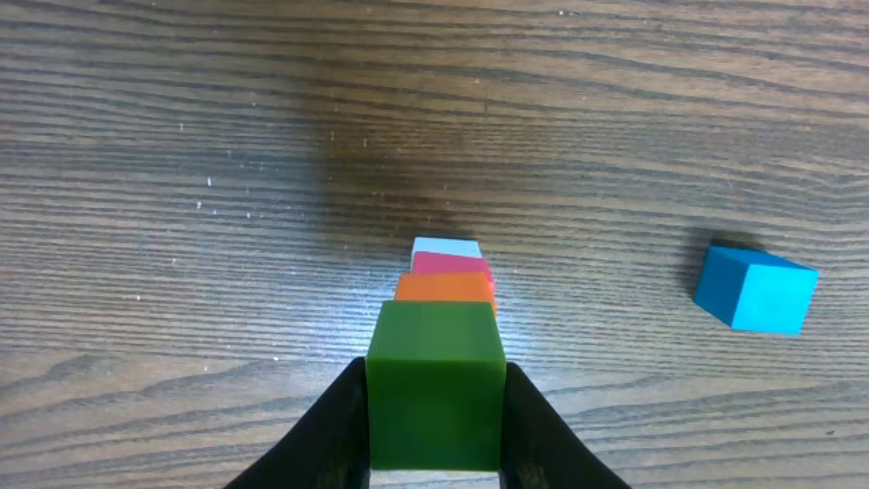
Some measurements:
What direction, left or right, puts the gripper in line with the small blue cube at x=755, y=290? -> right
how far do I still have to push forward to be even with the small blue cube at x=755, y=290
(in meters) Round it. -> 0.07 m
Compute the depth of the green cube at x=436, y=364 in camera coordinates. (in meters) Round it. -> 0.08 m
